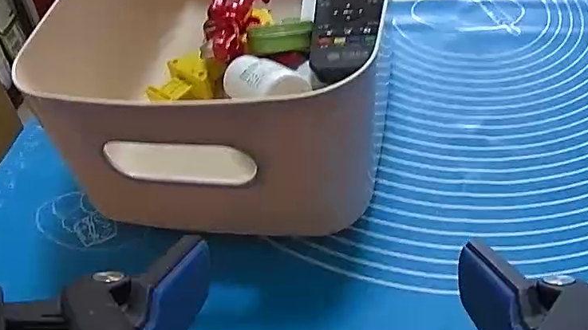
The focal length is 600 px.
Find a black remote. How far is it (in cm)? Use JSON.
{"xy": [347, 2], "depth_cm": 44.6}
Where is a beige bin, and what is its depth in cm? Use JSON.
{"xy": [267, 164], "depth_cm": 28.4}
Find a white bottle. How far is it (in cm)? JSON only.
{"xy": [250, 78], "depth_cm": 36.8}
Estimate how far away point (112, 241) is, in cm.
34.8
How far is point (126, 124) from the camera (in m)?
0.27
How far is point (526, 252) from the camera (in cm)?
31.8
